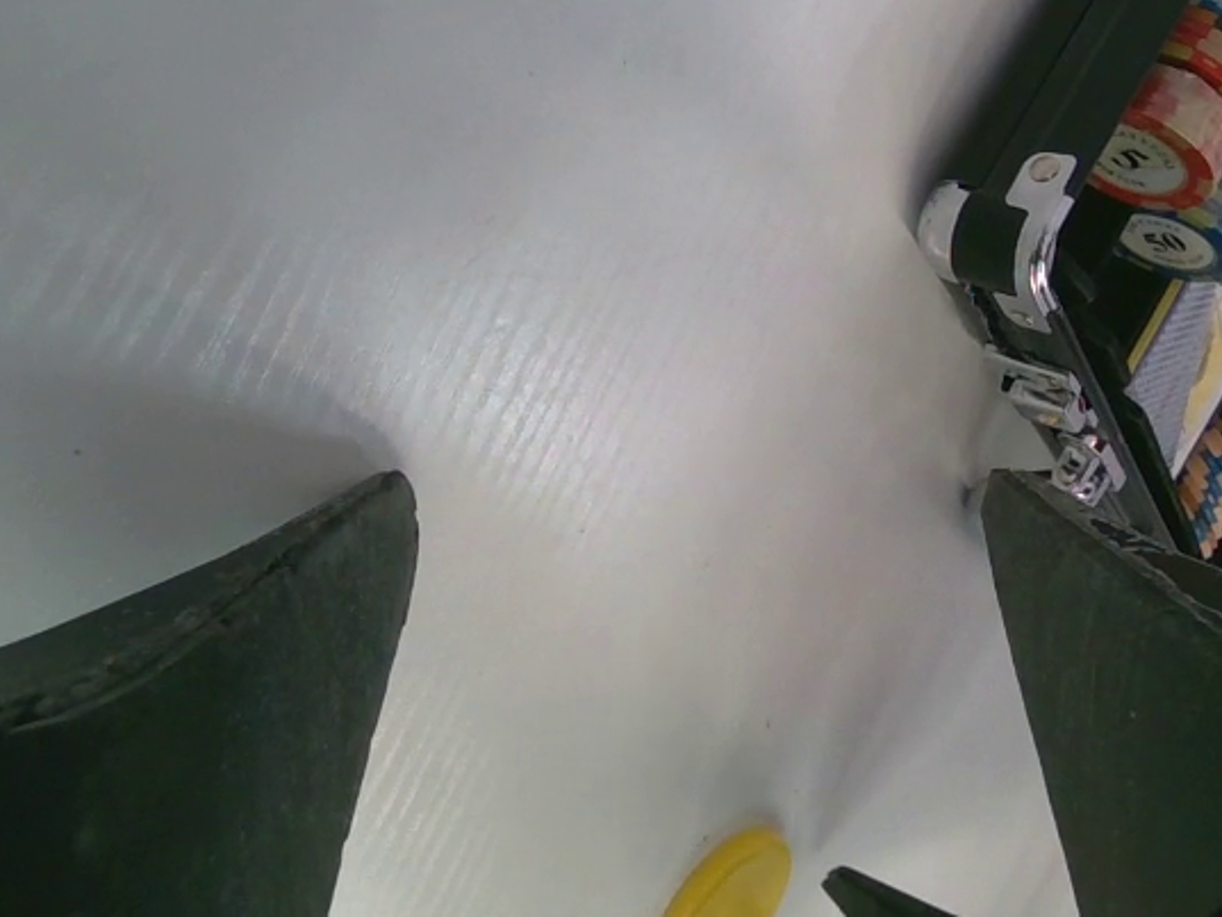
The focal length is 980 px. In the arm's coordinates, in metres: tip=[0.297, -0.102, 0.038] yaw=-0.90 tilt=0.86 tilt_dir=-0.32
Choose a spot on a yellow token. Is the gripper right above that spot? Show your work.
Yellow token: pixel (761, 877)
Going straight down, the gripper lands at: (567, 417)
Offset right in the image ≈ 0.055 m
Offset up in the image ≈ -0.172 m
Image right, in the arm's axes = (cos(yaw), sin(yaw)) = (cos(-0.90), sin(-0.90)) = (0.622, -0.783)
Image up, in the arm's axes = (-sin(yaw), cos(yaw)) = (0.783, 0.622)
Move = offset right × image right + offset up × image up = 0.055 × (0.622, -0.783) + (-0.172) × (0.783, 0.622) = (-0.100, -0.150) m
Target = tip + move = (0.297, -0.102) + (-0.100, -0.150) = (0.197, -0.252) m
Distance to move = √((-0.100)² + (-0.150)²) = 0.180 m
Lined up (within 0.02 m)? 0.180 ≥ 0.02, so no
